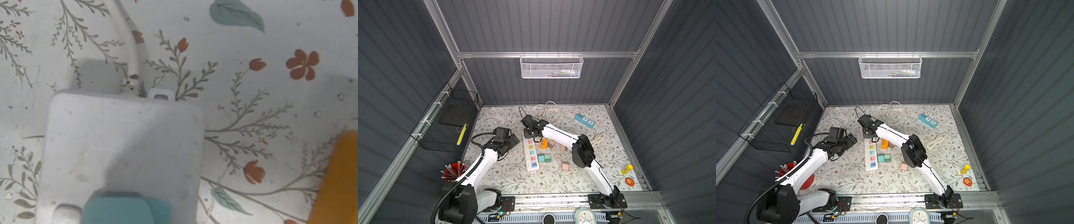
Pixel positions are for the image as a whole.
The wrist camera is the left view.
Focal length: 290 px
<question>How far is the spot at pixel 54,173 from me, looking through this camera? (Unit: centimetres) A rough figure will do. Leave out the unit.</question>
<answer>13</answer>
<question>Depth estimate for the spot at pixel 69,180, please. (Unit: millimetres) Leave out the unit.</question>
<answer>133</answer>
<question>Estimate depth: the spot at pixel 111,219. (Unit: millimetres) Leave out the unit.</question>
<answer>88</answer>
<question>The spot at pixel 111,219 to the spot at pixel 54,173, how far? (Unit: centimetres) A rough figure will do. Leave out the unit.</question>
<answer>6</answer>
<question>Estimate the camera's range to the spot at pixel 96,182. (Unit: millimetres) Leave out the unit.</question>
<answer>134</answer>
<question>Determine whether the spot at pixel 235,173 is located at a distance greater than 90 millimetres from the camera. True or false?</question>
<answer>true</answer>
